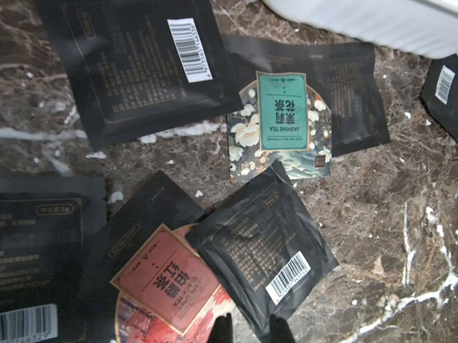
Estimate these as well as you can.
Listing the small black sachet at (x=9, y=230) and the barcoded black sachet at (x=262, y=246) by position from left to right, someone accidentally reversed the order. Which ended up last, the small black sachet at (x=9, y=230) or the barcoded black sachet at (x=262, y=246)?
The small black sachet.
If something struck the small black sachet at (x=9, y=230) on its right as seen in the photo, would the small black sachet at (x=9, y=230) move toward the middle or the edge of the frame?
The edge.
